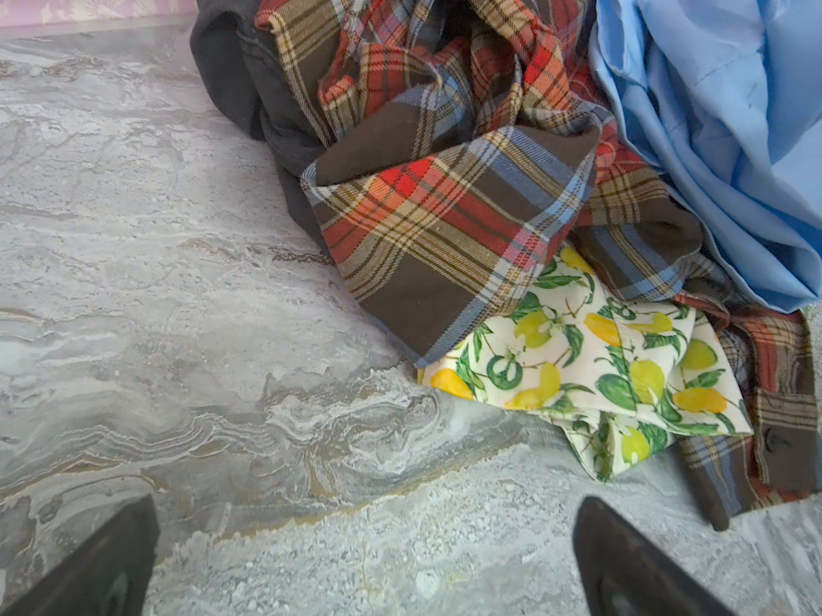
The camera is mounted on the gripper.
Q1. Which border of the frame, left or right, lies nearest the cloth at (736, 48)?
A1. right

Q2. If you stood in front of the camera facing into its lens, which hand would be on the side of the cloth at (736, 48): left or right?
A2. left

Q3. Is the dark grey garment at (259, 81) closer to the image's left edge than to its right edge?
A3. yes

